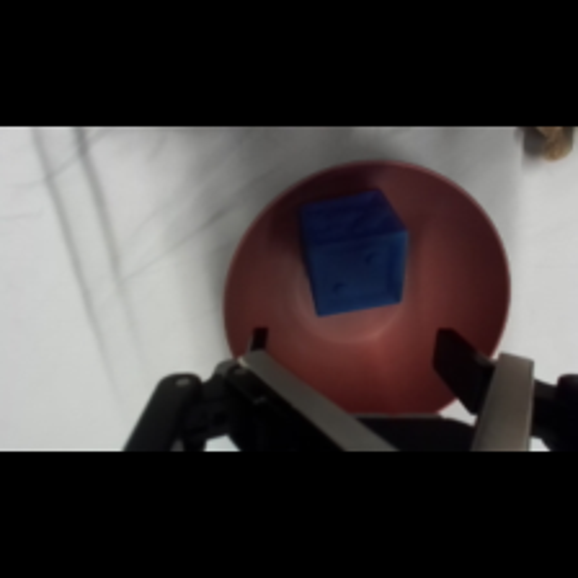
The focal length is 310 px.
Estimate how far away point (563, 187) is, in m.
0.235
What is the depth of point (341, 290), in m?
0.179
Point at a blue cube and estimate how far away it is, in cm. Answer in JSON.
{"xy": [354, 249], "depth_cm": 17.1}
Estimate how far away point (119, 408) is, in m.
0.274
